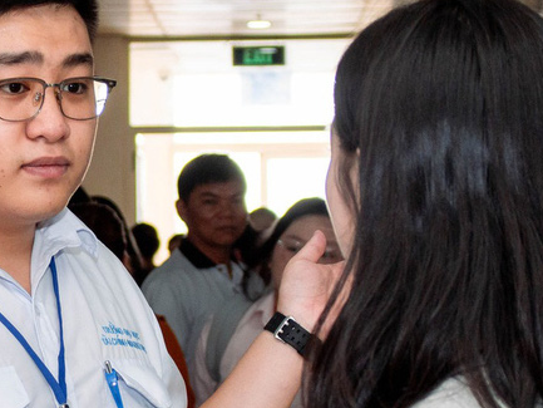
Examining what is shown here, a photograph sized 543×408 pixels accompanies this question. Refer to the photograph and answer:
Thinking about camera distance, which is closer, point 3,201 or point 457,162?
point 457,162

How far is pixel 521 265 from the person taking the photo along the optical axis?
107 cm

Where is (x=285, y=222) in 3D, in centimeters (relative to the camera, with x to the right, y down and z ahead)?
(4, 6, 380)

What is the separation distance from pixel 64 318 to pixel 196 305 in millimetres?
2994

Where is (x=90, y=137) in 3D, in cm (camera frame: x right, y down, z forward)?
(-25, -10, 164)

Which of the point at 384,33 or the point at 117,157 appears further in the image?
the point at 117,157

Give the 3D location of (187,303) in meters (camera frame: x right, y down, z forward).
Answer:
(-0.33, 0.39, 4.61)

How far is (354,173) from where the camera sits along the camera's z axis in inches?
46.6

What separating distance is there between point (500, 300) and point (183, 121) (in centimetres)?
1253

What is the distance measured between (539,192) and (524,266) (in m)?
0.07

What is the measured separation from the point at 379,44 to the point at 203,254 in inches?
150

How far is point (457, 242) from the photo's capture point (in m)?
1.07

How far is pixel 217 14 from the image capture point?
1157cm

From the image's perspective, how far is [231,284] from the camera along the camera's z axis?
15.6ft

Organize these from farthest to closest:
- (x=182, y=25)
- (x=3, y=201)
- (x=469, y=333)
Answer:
(x=182, y=25), (x=3, y=201), (x=469, y=333)

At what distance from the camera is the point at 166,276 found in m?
4.73

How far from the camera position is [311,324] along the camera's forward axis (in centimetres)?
164

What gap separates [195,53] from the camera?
1309cm

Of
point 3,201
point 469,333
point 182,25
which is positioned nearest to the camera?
point 469,333

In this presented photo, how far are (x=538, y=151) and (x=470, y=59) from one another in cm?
10

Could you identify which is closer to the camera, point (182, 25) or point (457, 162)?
point (457, 162)

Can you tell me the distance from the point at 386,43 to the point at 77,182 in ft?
1.99

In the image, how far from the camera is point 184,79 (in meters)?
13.8
